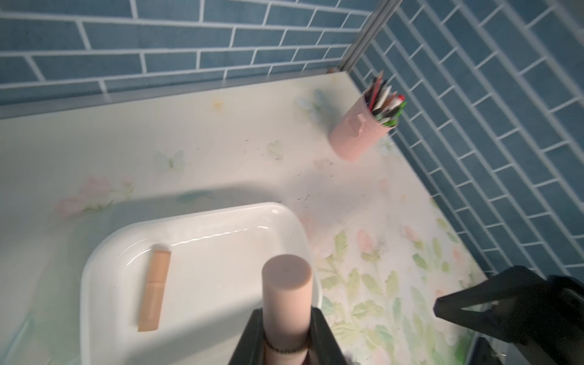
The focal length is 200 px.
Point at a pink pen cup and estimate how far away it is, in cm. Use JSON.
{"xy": [359, 131], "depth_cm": 42.4}
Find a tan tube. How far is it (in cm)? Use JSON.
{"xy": [151, 309], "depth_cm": 23.5}
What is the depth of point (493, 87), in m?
0.454
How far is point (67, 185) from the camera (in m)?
0.259
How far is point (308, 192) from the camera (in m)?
0.416
